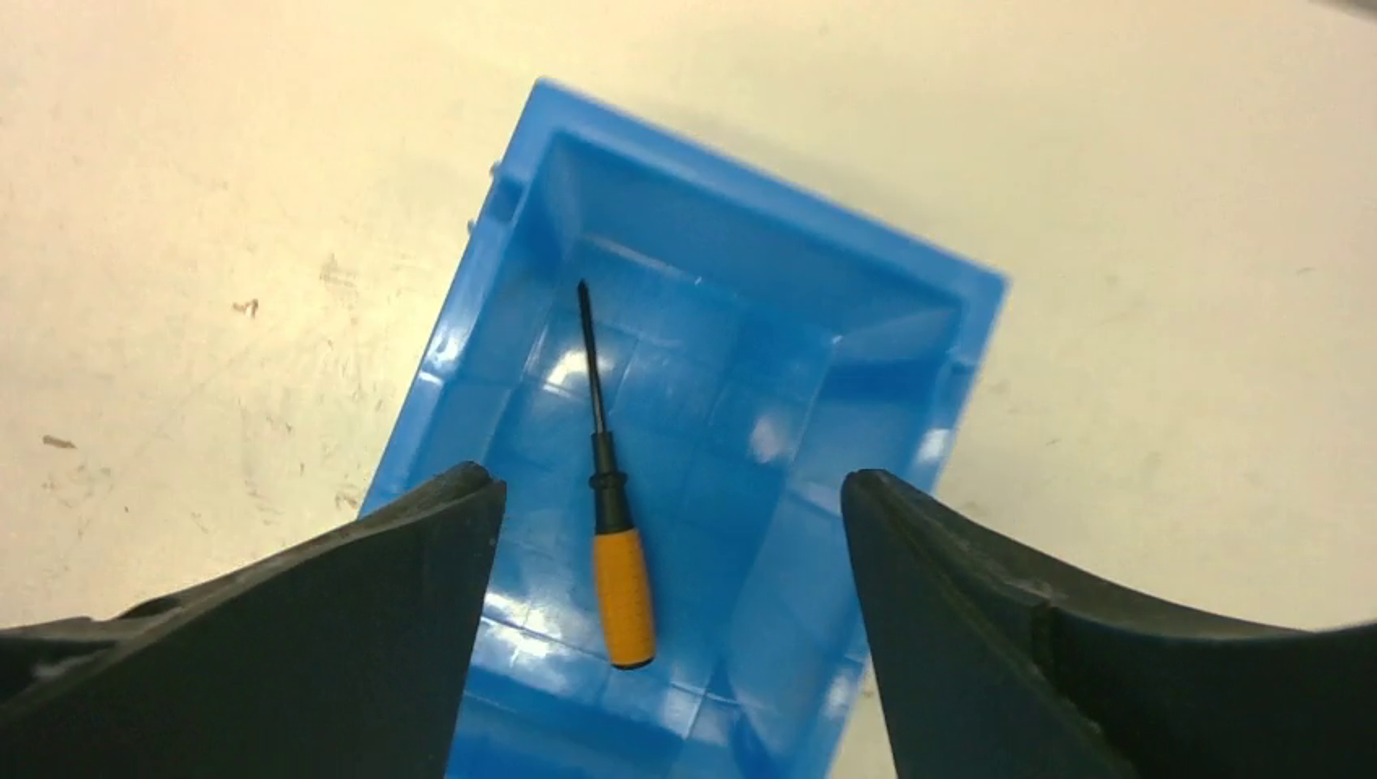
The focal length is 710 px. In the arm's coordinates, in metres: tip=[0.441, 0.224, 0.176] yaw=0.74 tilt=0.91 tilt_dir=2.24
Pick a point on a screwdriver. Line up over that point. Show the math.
Screwdriver: at (619, 559)
Going straight down, the gripper lands at: (639, 444)
Gap right in the picture ≈ -0.009 m
Gap up in the picture ≈ -0.046 m
Picture right, in the arm's axes = (cos(yaw), sin(yaw)) = (cos(0.74), sin(0.74)) = (0.738, 0.674)
Picture up, in the arm's axes = (-sin(yaw), cos(yaw)) = (-0.674, 0.738)
Move = gap right × picture right + gap up × picture up = -0.009 × (0.738, 0.674) + (-0.046) × (-0.674, 0.738) = (0.024, -0.040) m
New position = tip + move = (0.441, 0.224) + (0.024, -0.040) = (0.465, 0.184) m
Distance to move = √(0.024² + (-0.040)²) = 0.047 m
Already lined up (within 0.02 m)? 0.047 ≥ 0.02, so no
